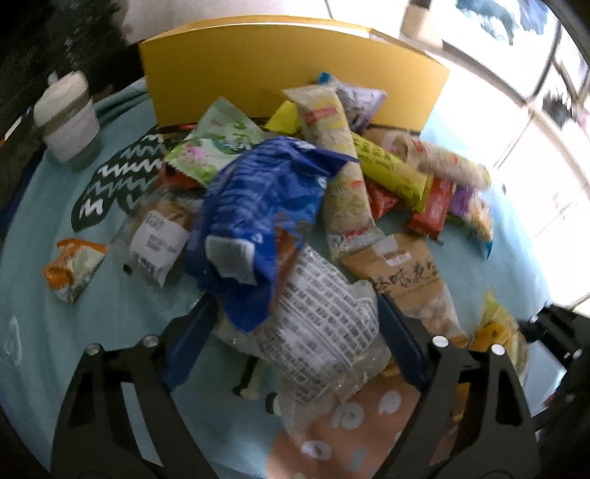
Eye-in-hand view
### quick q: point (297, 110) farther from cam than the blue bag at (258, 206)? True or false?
True

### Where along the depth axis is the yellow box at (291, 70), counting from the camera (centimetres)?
~16.9 centimetres

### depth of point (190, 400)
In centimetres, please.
~9.6 centimetres

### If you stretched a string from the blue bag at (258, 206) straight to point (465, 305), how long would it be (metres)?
~0.180 metres

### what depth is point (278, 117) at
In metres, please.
~0.163 metres

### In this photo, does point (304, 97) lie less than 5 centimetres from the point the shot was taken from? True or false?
False

